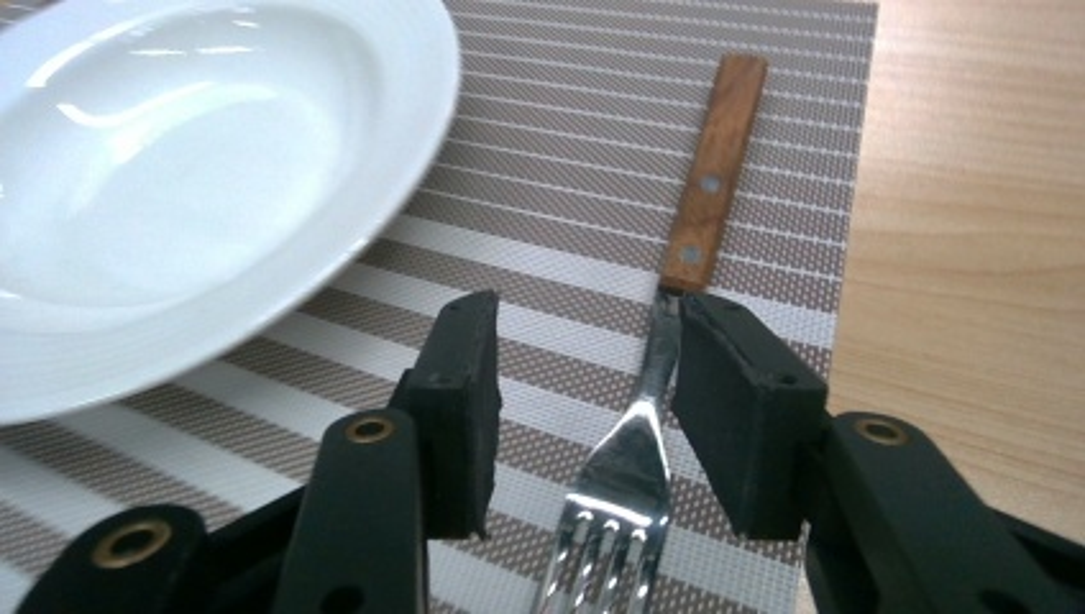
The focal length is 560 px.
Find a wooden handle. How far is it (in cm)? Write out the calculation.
Pixel: (712, 165)
Endpoints: (691, 166), (737, 179)
Span in pixels = sqrt((737 - 691)^2 + (179 - 166)^2) = 48 px
Actual span: about 1.4 cm
Distance = focal length * actual span / span in pixels = 560 * 1.4 / 48 = 16.3 cm
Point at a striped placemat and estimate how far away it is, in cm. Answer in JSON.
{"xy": [564, 193], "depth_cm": 18.2}
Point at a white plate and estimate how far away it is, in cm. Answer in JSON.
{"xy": [193, 165], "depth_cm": 20.5}
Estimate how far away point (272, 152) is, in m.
0.20
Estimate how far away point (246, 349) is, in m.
0.17
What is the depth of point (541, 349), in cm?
15.4
